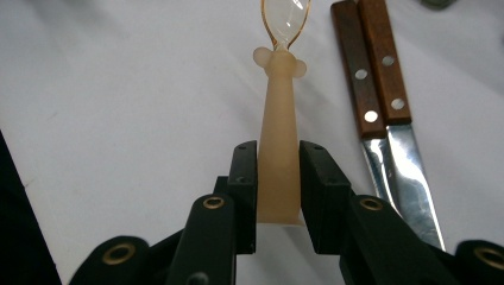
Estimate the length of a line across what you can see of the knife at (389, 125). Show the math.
True size ≈ 2.8 cm
Opposite edges: (359, 133), (411, 120)
Size in the image = sqrt((411 - 359)^2 + (133 - 120)^2) = 54 px
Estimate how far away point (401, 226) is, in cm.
5.8
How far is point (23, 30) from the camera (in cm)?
20.2
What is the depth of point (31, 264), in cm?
12.8
